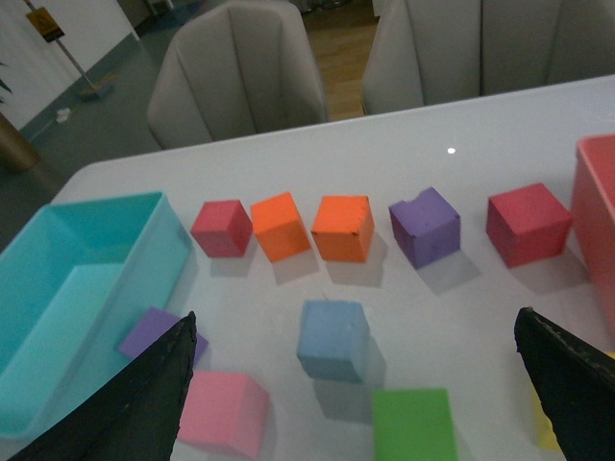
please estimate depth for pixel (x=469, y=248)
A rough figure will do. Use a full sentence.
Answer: Pixel (x=469, y=248) has a depth from the camera of 0.46 m.
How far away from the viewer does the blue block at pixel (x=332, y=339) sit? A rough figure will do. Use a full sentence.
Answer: The distance between the lens and the blue block at pixel (x=332, y=339) is 0.36 m.
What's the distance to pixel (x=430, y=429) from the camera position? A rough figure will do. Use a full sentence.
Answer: From the viewpoint of this photo, pixel (x=430, y=429) is 0.29 m away.
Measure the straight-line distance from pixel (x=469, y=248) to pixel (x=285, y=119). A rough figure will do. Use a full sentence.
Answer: Pixel (x=469, y=248) and pixel (x=285, y=119) sit about 0.60 m from each other.
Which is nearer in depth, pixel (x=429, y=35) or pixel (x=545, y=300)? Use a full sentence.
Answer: For pixel (x=429, y=35) versus pixel (x=545, y=300), closer to the camera is pixel (x=545, y=300).
